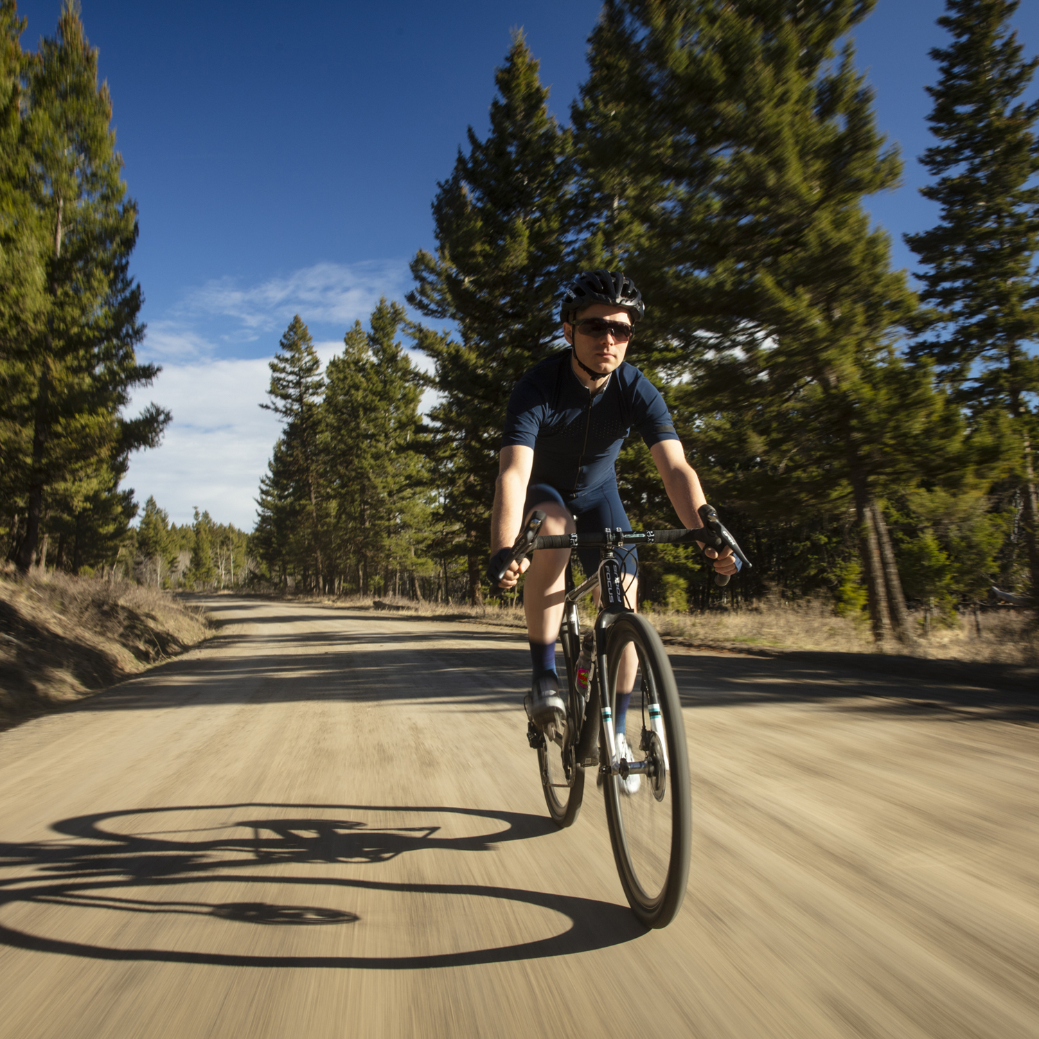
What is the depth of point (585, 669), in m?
3.051
